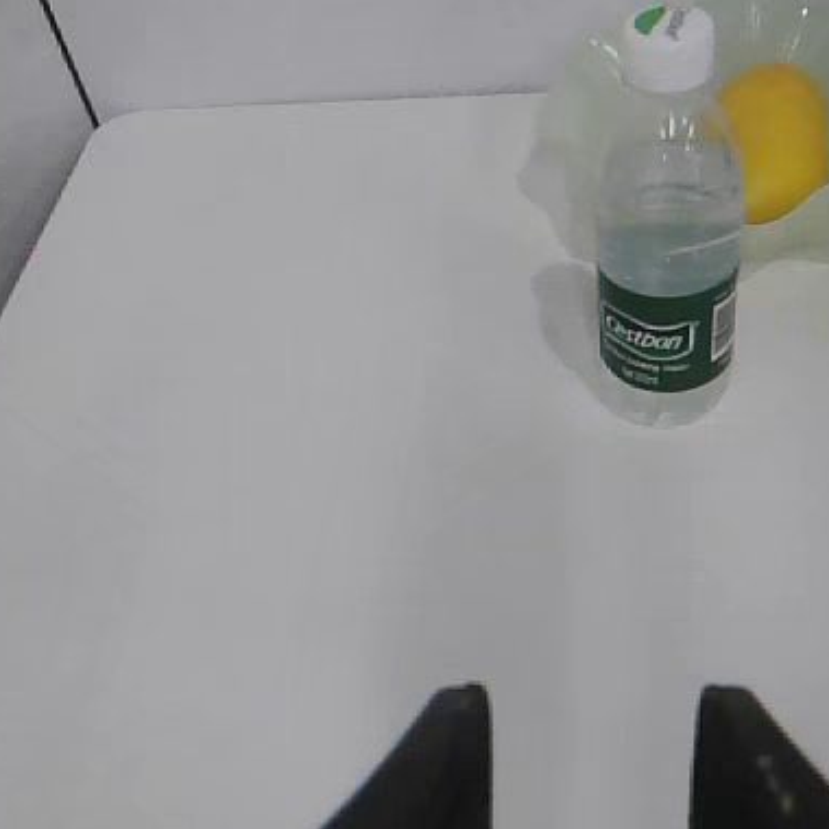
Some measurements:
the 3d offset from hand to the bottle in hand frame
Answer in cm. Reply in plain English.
The fingertips will meet the bottle after a gripper-frame move of 3.4 centimeters to the right, 2.2 centimeters up and 30.5 centimeters forward.
